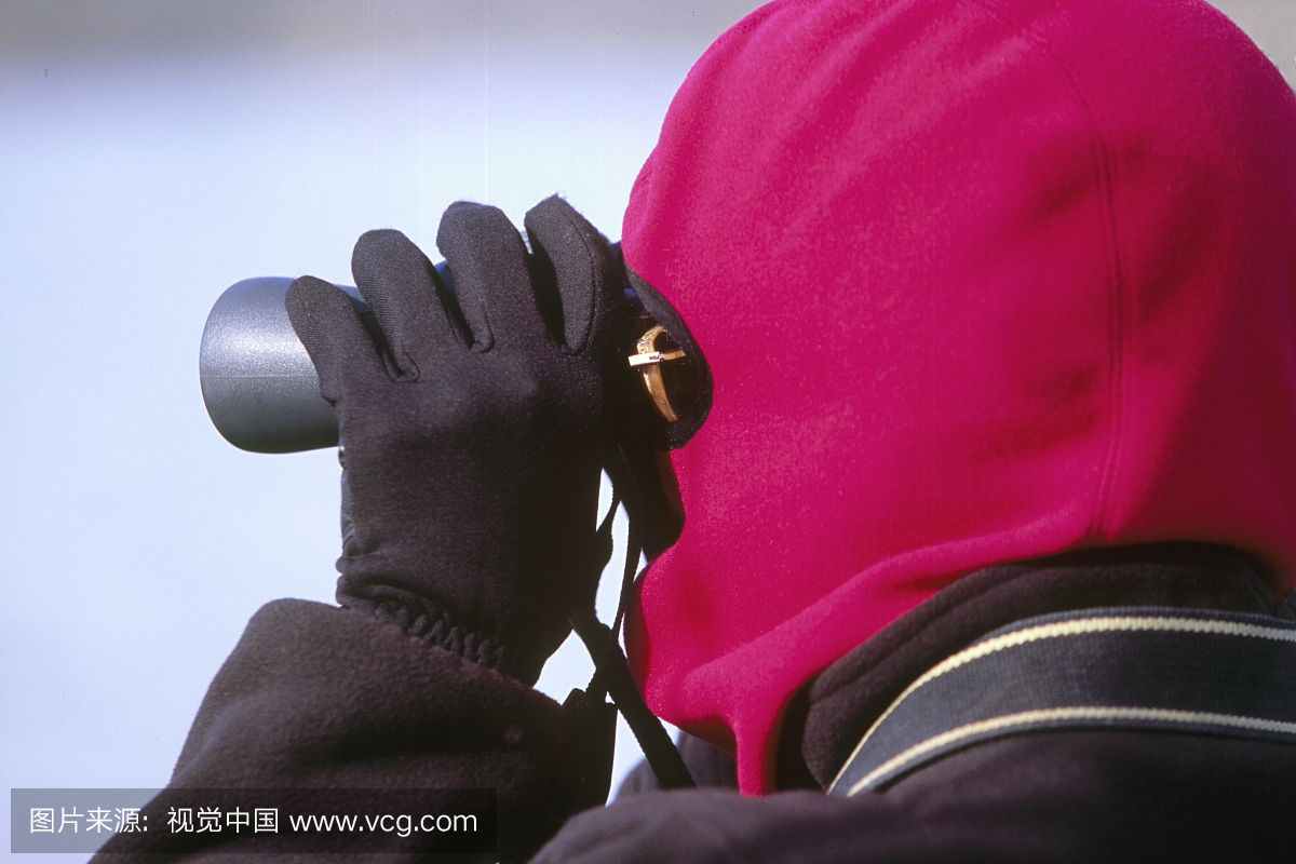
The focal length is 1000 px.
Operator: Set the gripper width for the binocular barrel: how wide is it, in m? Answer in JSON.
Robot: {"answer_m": 0.064}
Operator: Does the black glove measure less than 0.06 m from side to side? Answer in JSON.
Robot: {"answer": false}
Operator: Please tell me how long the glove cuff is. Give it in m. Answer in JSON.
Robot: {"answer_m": 0.073}
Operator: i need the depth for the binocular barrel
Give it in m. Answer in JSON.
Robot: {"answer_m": 0.365}
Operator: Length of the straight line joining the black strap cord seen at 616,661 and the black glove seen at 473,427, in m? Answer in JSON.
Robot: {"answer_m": 0.116}
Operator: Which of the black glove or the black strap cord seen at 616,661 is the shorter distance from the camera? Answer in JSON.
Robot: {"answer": "black glove"}
